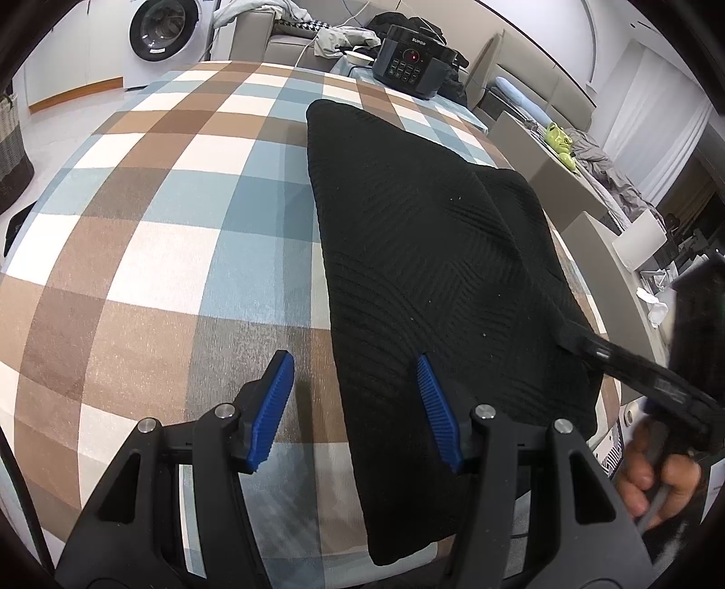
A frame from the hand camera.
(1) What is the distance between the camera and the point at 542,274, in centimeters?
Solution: about 23.8 cm
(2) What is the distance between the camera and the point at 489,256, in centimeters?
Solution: about 21.2 cm
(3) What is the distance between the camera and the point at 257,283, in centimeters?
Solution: about 17.3 cm
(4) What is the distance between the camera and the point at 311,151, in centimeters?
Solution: about 21.8 cm
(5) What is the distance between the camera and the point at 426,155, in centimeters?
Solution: about 27.0 cm
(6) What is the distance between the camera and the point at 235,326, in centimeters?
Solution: about 15.3 cm
